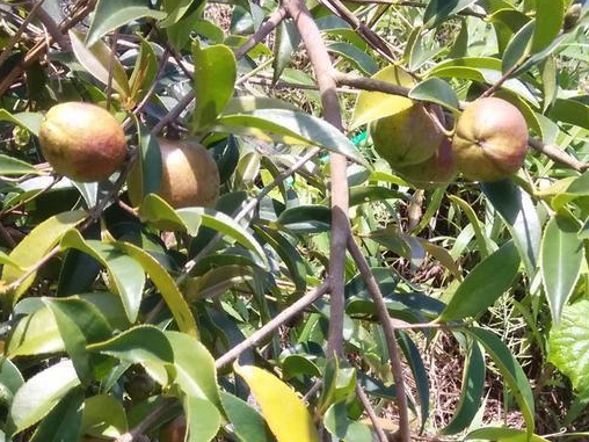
From the viewpoint of this photo, the round fruit on branch at (82, 142) is 67.8 centimetres away.
From the image, the width of the round fruit on branch at (82, 142) is estimated at 4.0 centimetres.
